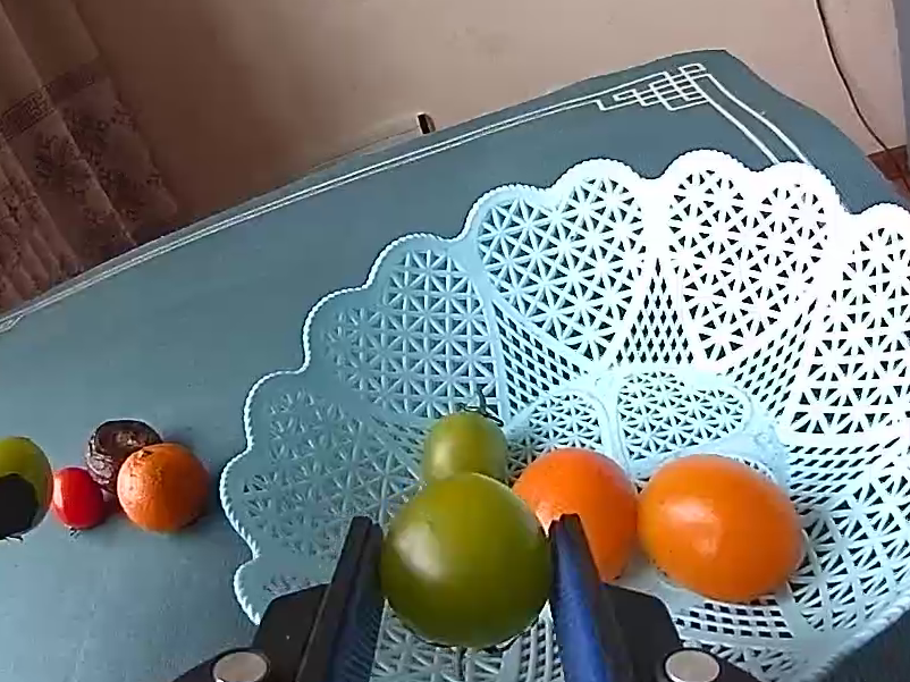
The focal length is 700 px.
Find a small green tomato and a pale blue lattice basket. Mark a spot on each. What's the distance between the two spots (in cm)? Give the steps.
Small green tomato: pixel (464, 448), depth ≈ 21.9 cm
Pale blue lattice basket: pixel (848, 292), depth ≈ 20.0 cm
Gap across the image ≈ 13.3 cm
Depth gap = 21.9 − 20.0 = 1.9 cm
Total distance = √(gap across the image² + depth gap²) = √(13.3² + 1.9²) = 13.4 cm
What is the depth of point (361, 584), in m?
0.101
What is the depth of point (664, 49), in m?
1.350
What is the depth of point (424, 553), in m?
0.107
